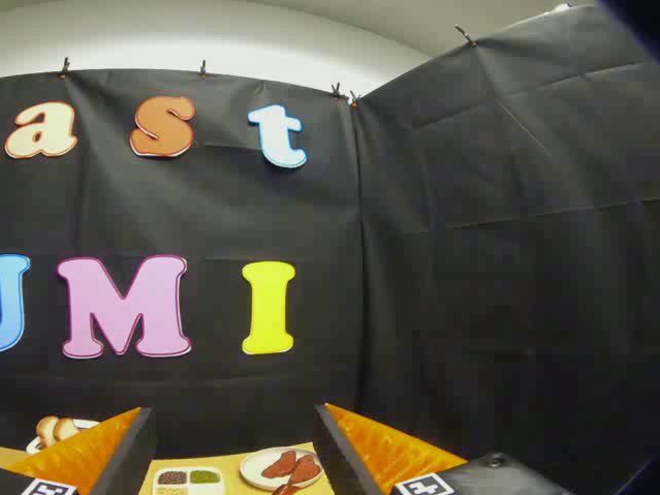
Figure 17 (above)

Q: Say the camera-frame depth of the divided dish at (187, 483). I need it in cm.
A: 51.7 centimetres
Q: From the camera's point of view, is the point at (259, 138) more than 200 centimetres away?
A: Nope
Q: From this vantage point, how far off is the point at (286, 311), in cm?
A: 100.9 centimetres
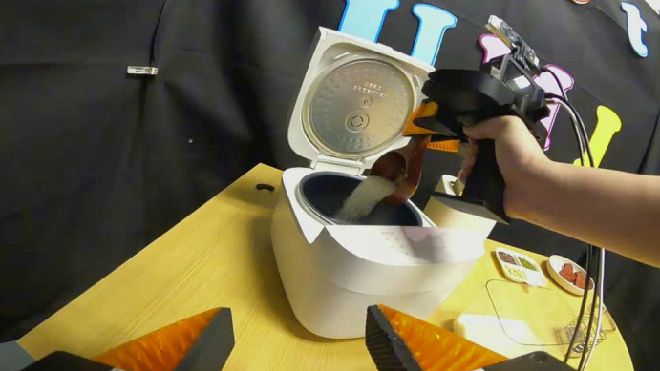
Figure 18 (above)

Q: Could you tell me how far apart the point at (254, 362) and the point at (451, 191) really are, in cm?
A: 53.0 centimetres
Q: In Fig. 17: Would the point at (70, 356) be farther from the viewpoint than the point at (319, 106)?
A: Nope
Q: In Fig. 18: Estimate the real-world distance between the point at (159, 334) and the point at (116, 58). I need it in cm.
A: 80.2 centimetres
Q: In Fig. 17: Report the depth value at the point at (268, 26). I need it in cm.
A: 147.9 centimetres
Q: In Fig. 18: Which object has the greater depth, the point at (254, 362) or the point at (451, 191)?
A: The point at (451, 191)
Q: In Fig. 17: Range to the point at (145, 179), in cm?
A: 85.9 centimetres
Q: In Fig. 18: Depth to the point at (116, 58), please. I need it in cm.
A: 57.8 centimetres
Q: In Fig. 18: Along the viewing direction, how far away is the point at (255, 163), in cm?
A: 88.8 centimetres
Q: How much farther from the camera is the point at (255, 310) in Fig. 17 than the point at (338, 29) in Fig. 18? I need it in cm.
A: 22.8 centimetres
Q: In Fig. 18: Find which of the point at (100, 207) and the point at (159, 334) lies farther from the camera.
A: The point at (100, 207)
